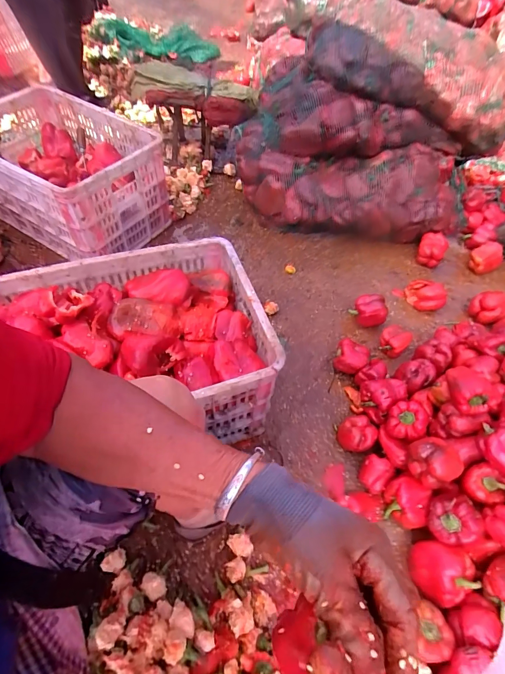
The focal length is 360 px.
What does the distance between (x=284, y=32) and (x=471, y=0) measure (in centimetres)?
74.3

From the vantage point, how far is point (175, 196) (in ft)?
4.51

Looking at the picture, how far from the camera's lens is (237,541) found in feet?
2.22

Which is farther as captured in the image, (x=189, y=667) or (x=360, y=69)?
(x=360, y=69)

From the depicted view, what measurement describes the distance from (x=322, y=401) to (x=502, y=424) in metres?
0.37

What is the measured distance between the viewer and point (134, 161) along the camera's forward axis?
3.310ft

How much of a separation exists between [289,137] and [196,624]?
1261 mm

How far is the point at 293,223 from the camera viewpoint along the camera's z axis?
3.993 feet

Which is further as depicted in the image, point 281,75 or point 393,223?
point 281,75

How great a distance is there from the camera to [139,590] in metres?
0.62

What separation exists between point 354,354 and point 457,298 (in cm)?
52.1

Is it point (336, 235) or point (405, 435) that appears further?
point (336, 235)

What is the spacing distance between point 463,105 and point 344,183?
16.92 inches

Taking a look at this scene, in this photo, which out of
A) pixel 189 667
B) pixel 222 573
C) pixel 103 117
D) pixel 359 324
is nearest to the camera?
pixel 189 667

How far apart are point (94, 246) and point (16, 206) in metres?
0.28

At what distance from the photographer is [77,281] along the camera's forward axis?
2.421 feet

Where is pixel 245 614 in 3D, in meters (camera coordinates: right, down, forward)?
(-0.012, 0.468, 0.603)

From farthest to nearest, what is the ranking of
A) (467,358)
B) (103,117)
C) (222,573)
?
(103,117) > (467,358) > (222,573)

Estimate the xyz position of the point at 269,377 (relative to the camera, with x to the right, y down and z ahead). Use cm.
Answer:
(2.7, 6.6, 58.9)

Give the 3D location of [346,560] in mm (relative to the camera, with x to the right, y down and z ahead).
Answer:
(60, 143, 229)

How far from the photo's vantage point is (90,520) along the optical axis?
1.087ft

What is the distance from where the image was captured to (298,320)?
1.07 m

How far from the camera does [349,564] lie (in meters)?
0.23
